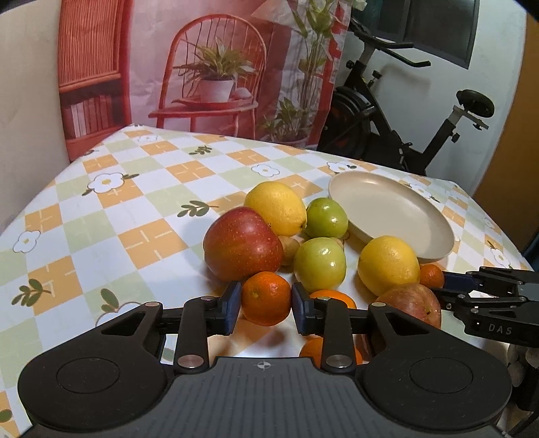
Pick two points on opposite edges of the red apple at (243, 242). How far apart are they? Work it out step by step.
Physical span ≈ 5.6 cm
Edge pixels: (204, 254), (275, 234)
Apparent span = √((275 − 204)² + (254 − 234)²) = 74 px
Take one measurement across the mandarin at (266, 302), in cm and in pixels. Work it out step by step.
Physical span ≈ 3.4 cm
Edge pixels: (266, 271), (266, 326)
Apparent span = 326 − 271 = 55 px
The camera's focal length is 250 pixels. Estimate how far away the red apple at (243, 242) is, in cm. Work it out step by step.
Distance from the camera = focal length × physical span / apparent span = 250 × 5.6 / 74 = 18.9 cm
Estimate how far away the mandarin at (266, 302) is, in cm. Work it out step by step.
Distance from the camera = focal length × physical span / apparent span = 250 × 3.4 / 55 = 15.5 cm
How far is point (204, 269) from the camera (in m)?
0.22
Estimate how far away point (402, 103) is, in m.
1.24
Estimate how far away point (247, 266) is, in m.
0.18
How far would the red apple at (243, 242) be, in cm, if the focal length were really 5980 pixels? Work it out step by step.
Distance from the camera = focal length × physical span / apparent span = 5980 × 5.6 / 74 = 452.5 cm
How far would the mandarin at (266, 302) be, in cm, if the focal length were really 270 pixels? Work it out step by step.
Distance from the camera = focal length × physical span / apparent span = 270 × 3.4 / 55 = 16.7 cm
